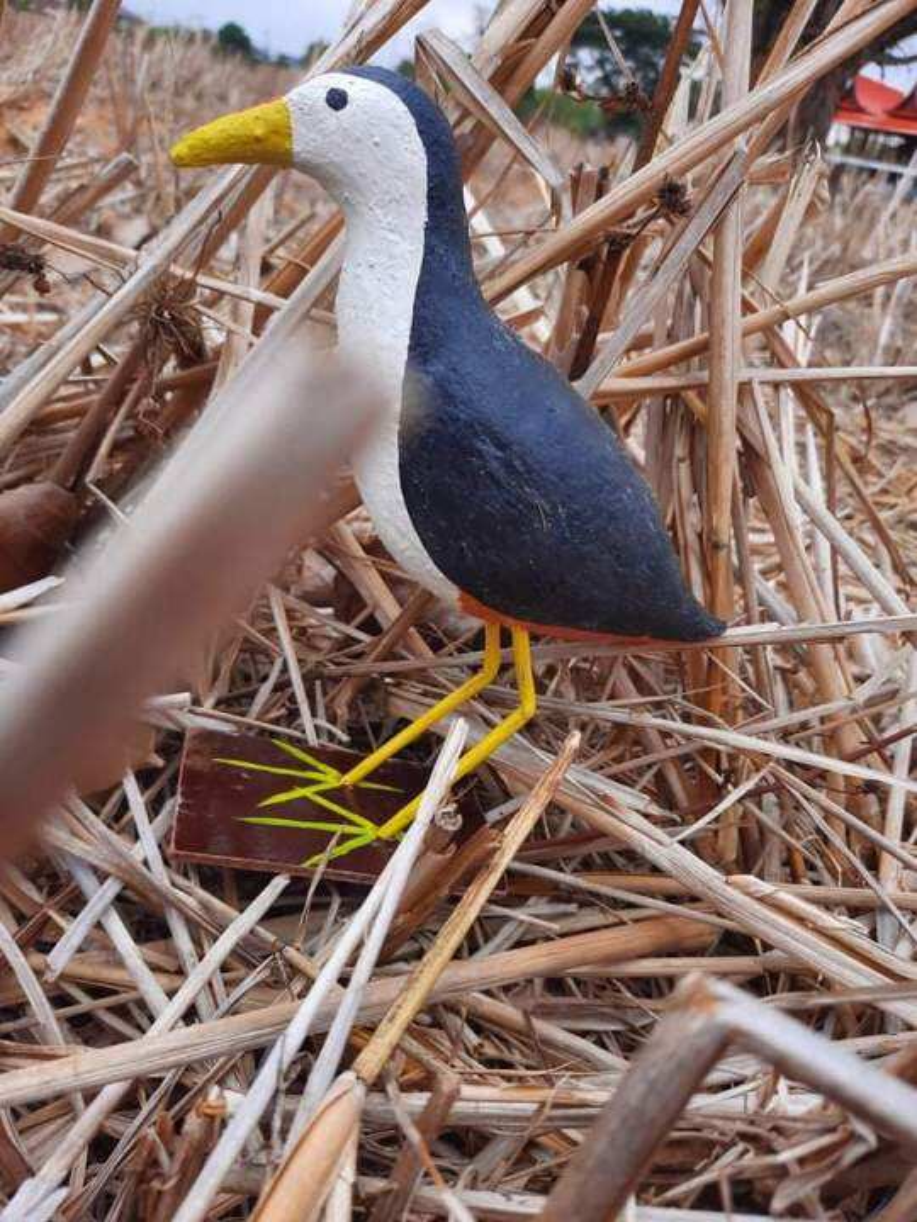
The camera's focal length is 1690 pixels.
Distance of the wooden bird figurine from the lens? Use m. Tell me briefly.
Maybe 0.541 m.

